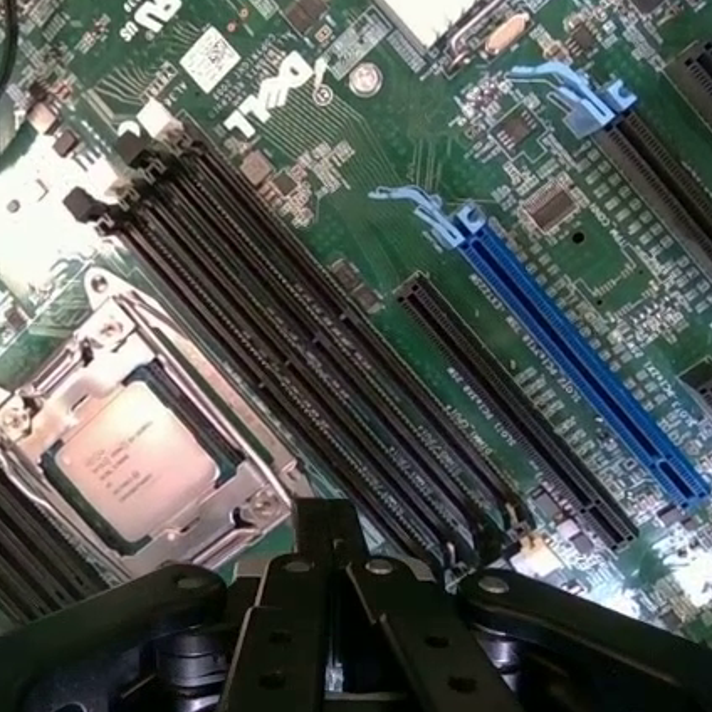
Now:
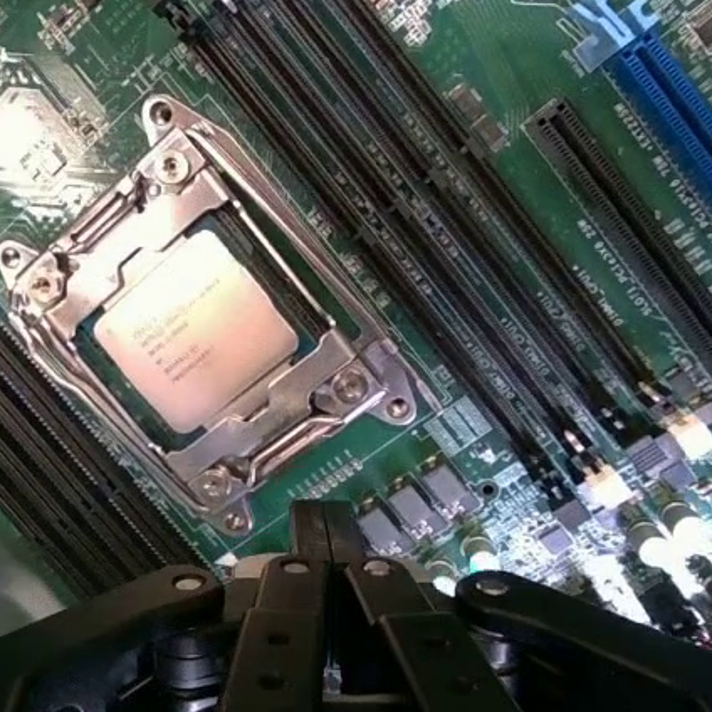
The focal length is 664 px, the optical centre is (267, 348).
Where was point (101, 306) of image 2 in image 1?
[60, 439]
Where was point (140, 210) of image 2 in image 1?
[85, 364]
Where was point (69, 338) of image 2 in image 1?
[37, 463]
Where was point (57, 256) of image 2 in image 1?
[23, 398]
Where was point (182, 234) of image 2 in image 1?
[120, 383]
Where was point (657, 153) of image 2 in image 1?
[509, 313]
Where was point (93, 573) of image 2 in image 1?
hidden
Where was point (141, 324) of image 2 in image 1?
[92, 455]
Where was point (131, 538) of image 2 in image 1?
hidden
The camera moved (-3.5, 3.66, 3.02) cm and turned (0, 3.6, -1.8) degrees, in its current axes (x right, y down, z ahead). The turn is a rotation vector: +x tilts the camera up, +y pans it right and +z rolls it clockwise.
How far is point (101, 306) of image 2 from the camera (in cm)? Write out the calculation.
In image 1: (60, 439)
Lens distortion: small
Corrected for the turn = (60, 439) rotated by (0, -3.6, 1.8) degrees = (10, 434)
Parallax in y = 434 − 306 = 128 px
Pixels from centre = 434 − 348 = 86 px
Depth = (focal length × move down − pixels from centre × move ahead) ÷ parallax = (664 × 3.66 − 86 × 3.02) ÷ 128 = (2430.24 − 259.72) ÷ 128 = 2170.52 ÷ 128 = 17.0 cm
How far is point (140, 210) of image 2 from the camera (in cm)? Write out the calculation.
In image 1: (85, 364)
Lens distortion: small
Corrected for the turn = (85, 364) rotated by (0, -3.6, 1.8) degrees = (39, 358)
Parallax in y = 358 − 210 = 148 px
Pixels from centre = 358 − 348 = 10 px
Depth = (focal length × move down − pixels from centre × move ahead) ÷ parallax = (664 × 3.66 − 10 × 3.02) ÷ 148 = (2430.24 − 30.2) ÷ 148 = 2400.04 ÷ 148 = 16.2 cm
